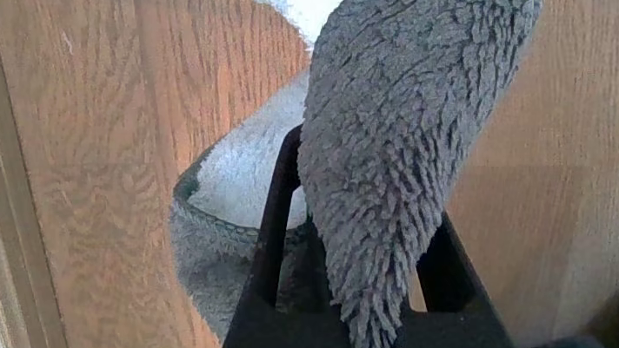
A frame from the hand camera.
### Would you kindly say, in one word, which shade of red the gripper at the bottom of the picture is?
Black

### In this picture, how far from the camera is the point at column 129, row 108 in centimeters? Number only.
46.9

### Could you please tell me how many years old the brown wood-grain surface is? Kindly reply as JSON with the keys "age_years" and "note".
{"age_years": null, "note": "Sorry, the age of the surface can't be told from a photo."}

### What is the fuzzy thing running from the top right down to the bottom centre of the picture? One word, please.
Cloth

